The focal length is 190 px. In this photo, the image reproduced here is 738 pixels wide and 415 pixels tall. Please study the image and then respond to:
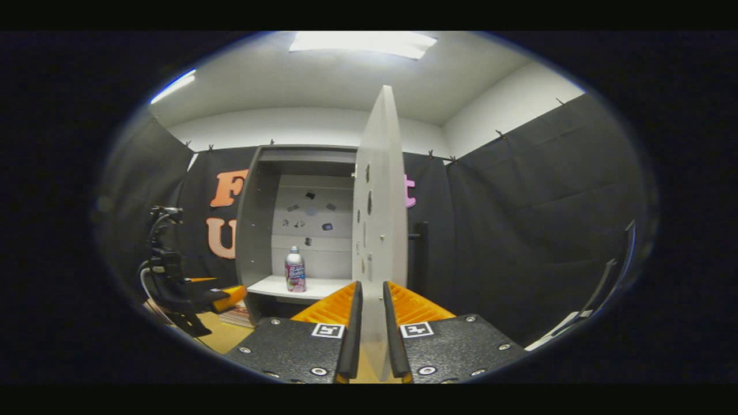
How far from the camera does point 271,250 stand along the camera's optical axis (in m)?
0.802

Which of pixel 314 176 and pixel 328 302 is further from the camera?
pixel 314 176

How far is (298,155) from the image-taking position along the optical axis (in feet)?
2.216

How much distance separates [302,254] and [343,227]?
10.33 inches

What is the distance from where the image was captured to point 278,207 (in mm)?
863

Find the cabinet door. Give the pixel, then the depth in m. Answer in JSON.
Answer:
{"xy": [377, 190], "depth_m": 0.211}

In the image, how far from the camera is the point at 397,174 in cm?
17.0

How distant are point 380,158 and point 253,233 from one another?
0.636 m

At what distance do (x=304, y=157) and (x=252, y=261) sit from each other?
20.28 inches

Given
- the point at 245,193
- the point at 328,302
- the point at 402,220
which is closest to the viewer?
the point at 328,302

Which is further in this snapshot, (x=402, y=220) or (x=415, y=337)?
(x=402, y=220)

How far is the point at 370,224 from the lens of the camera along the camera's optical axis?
0.234 metres

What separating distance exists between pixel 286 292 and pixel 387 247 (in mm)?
577

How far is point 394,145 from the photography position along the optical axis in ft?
0.588

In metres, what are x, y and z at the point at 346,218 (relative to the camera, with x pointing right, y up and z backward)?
(-0.124, -0.038, -0.944)

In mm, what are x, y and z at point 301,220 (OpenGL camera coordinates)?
(-348, -48, -886)

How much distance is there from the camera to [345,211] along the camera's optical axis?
0.954 metres

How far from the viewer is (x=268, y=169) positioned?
28.22 inches
